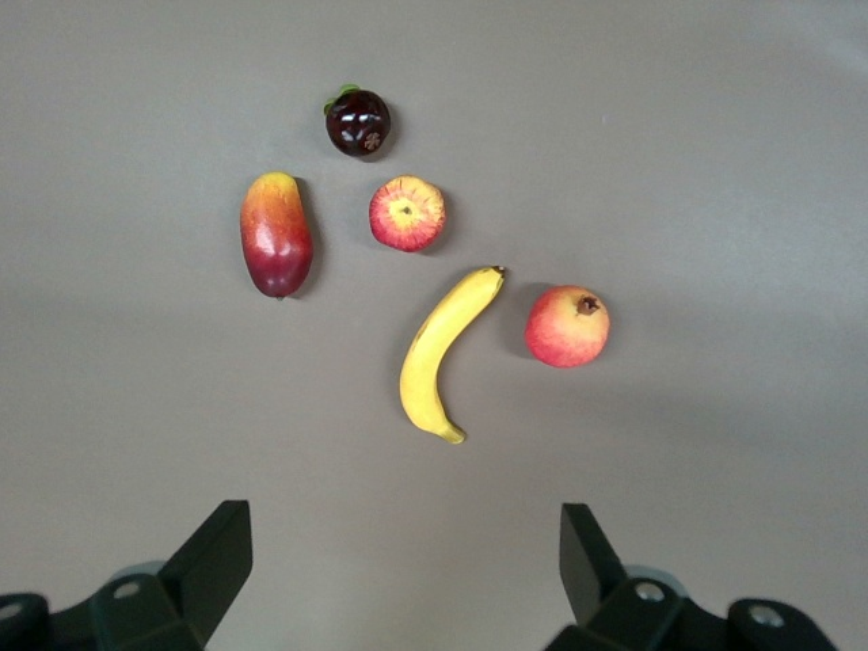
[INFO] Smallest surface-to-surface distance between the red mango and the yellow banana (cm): 12.3 centimetres
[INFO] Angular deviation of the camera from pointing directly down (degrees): 11°
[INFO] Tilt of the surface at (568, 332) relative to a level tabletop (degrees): 5°
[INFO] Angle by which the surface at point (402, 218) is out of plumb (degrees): 87°
